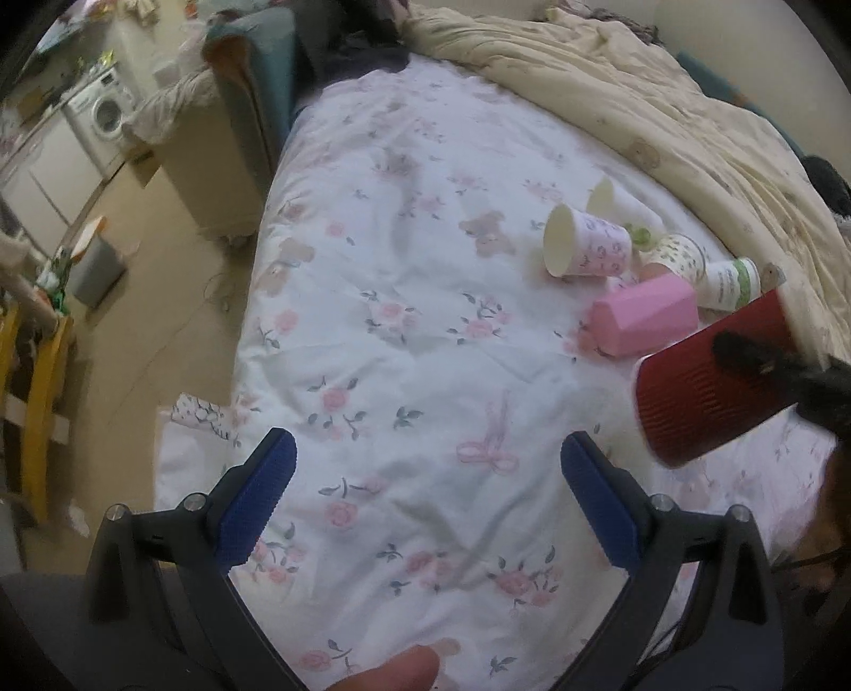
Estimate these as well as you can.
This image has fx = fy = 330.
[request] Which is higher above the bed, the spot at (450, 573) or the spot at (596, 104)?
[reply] the spot at (596, 104)
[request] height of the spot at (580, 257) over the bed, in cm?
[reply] roughly 4.3 centimeters
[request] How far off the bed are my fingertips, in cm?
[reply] roughly 9.8 centimeters
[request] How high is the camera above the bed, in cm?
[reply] roughly 23.0 centimeters
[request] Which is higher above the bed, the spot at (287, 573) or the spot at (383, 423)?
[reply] the spot at (287, 573)
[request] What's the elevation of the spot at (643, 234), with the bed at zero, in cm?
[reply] roughly 3.6 centimeters
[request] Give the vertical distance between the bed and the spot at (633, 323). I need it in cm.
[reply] roughly 4.4 centimeters
